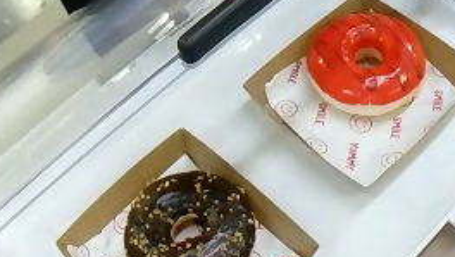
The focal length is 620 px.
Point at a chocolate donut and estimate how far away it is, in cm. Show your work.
Location: (205, 202)
Edge pixels: (124, 231), (254, 231)
Apparent size = 254 − 124 = 130 px
True size ≈ 9.2 cm
Distance = focal length × true size / apparent size = 620 × 9.2 / 130 = 43.9 cm
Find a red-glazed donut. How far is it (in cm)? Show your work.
Location: (366, 61)
Edge pixels: (307, 63), (424, 63)
Apparent size = 424 − 307 = 117 px
True size ≈ 9.2 cm
Distance = focal length × true size / apparent size = 620 × 9.2 / 117 = 48.8 cm
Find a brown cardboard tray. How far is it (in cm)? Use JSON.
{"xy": [181, 144], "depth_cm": 46.7}
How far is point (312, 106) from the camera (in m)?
0.500
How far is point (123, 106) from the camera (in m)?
0.300
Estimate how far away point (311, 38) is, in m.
0.504
